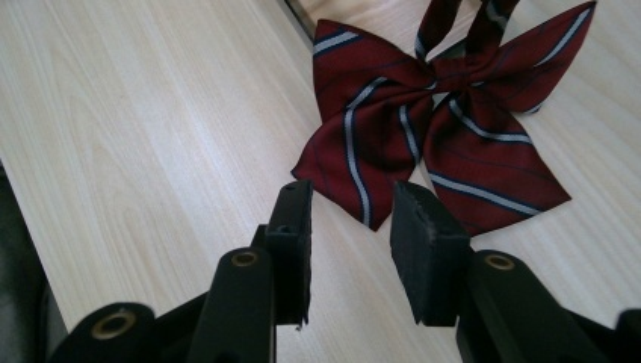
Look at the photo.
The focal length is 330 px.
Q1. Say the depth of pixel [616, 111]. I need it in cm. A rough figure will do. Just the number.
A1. 18

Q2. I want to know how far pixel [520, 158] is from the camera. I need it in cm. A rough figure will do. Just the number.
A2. 18

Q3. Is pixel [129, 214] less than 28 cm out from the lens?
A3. Yep

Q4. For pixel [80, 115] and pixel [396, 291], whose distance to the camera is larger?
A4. pixel [80, 115]

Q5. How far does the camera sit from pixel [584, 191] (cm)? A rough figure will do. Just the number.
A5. 18

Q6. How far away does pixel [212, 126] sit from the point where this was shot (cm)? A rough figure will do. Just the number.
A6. 21

